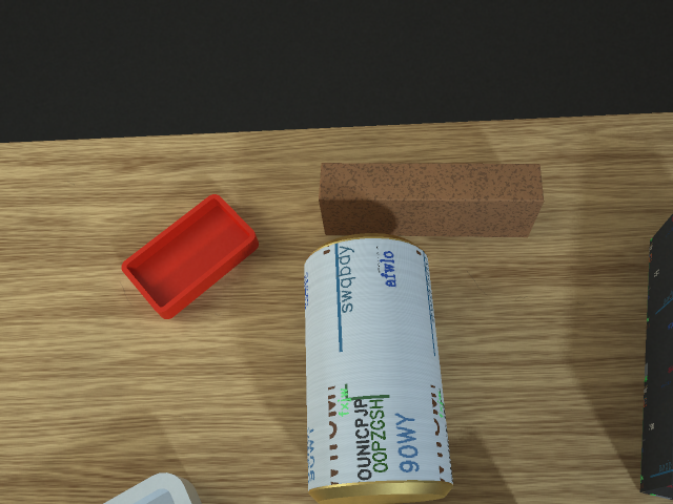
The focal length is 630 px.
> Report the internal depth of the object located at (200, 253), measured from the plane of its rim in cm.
0.9
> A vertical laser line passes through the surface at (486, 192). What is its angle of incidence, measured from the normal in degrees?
0
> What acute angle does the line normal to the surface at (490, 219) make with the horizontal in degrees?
0
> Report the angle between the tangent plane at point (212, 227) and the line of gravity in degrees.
90
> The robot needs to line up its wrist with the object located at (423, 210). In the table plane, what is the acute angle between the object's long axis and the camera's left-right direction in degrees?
3
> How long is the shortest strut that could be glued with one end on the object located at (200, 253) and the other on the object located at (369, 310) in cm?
4.7
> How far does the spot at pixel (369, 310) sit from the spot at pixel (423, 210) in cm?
8.4
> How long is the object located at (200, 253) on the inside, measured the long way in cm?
6.7
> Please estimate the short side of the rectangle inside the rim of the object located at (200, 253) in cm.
3.7
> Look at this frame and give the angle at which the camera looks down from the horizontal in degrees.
64
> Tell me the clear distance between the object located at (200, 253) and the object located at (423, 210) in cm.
4.1
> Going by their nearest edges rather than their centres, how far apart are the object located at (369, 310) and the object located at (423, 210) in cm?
2.7
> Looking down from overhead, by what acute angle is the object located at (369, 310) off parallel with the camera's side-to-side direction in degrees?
88
